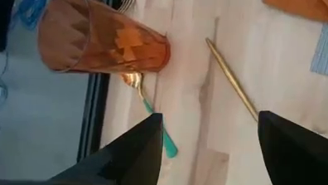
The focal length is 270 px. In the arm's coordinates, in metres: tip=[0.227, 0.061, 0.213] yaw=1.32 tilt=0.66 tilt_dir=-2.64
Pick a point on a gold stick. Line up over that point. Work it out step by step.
Gold stick: at (233, 79)
Going straight down, the gripper lands at: (290, 115)
Offset right in the picture ≈ -0.065 m
Offset up in the picture ≈ 0.044 m
Picture right, in the arm's axes = (cos(yaw), sin(yaw)) = (cos(1.32), sin(1.32)) = (0.248, 0.969)
Picture up, in the arm's axes = (-sin(yaw), cos(yaw)) = (-0.969, 0.248)
Move = offset right * picture right + offset up * picture up = -0.065 * (0.248, 0.969) + 0.044 * (-0.969, 0.248) = (-0.059, -0.052) m
Target = tip + move = (0.227, 0.061) + (-0.059, -0.052) = (0.168, 0.009) m
Distance to move = sqrt((-0.059)^2 + (-0.052)^2) = 0.079 m
Lined up before moving (within 0.02 m)? 0.079 >= 0.02, so no
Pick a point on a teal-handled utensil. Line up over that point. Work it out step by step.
Teal-handled utensil: at (170, 146)
Going straight down, the gripper lands at: (290, 115)
Offset right in the picture ≈ -0.164 m
Offset up in the picture ≈ -0.044 m
Picture right, in the arm's axes = (cos(yaw), sin(yaw)) = (cos(1.32), sin(1.32)) = (0.248, 0.969)
Picture up, in the arm's axes = (-sin(yaw), cos(yaw)) = (-0.969, 0.248)
Move = offset right * picture right + offset up * picture up = -0.164 * (0.248, 0.969) + (-0.044) * (-0.969, 0.248) = (0.002, -0.170) m
Target = tip + move = (0.227, 0.061) + (0.002, -0.170) = (0.229, -0.109) m
Distance to move = sqrt(0.002^2 + (-0.170)^2) = 0.170 m
Lined up before moving (within 0.02 m)? 0.170 >= 0.02, so no
